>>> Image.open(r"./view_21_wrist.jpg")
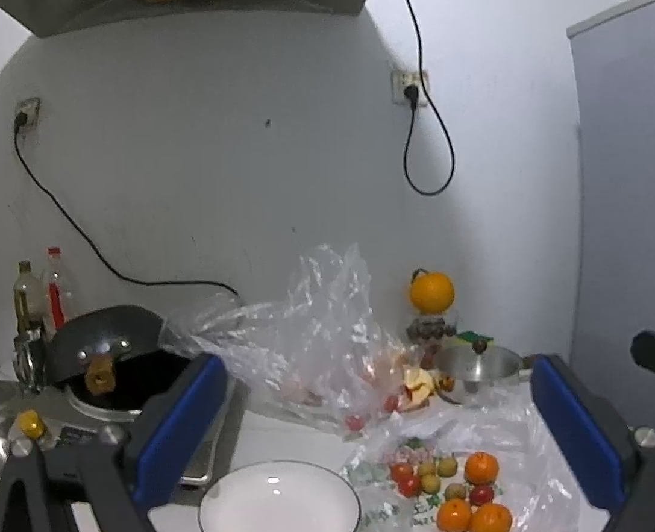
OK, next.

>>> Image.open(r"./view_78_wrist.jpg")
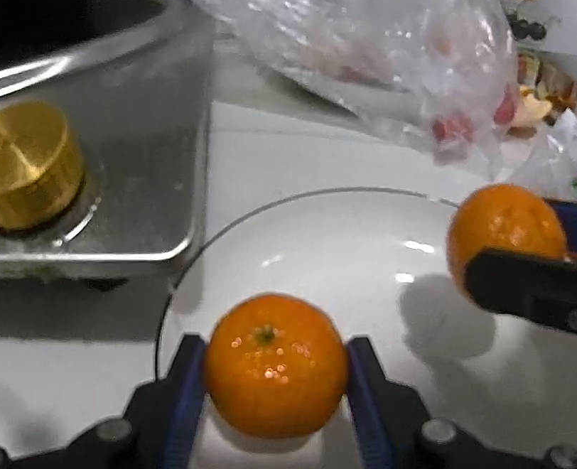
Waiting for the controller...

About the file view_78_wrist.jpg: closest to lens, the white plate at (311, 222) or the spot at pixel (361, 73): The white plate at (311, 222).
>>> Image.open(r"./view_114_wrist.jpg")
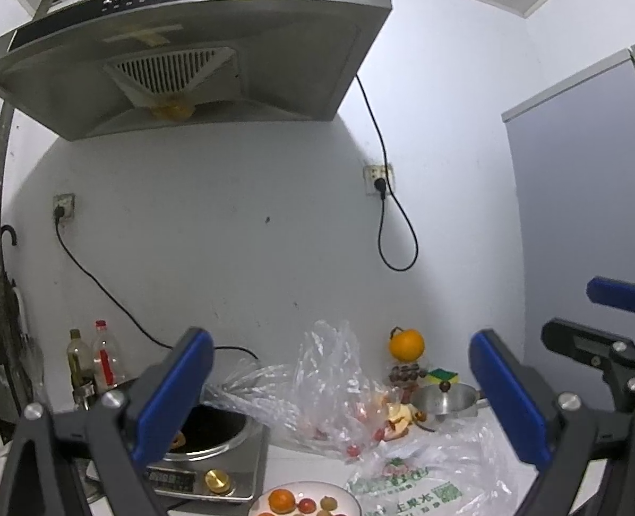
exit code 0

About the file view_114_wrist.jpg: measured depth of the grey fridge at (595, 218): 525mm.
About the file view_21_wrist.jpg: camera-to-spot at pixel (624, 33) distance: 450mm.
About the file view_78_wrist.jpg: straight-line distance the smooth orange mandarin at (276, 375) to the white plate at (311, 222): 109mm.
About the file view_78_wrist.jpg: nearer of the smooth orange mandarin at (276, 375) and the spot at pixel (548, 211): The smooth orange mandarin at (276, 375).
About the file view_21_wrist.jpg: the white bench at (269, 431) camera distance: 544mm.
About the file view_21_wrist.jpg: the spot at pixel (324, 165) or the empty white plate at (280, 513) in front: The empty white plate at (280, 513).
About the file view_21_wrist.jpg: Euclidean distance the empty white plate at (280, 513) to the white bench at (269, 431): 194mm.
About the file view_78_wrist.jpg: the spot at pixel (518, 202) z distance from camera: 127mm.
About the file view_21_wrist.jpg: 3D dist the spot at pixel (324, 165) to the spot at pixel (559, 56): 835mm.
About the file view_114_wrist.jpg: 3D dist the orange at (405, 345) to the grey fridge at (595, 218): 579mm.
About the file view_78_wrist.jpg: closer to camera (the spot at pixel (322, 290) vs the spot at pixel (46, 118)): The spot at pixel (46, 118).
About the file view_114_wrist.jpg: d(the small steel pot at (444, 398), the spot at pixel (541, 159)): 653mm.
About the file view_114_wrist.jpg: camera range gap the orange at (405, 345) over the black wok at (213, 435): 274mm.
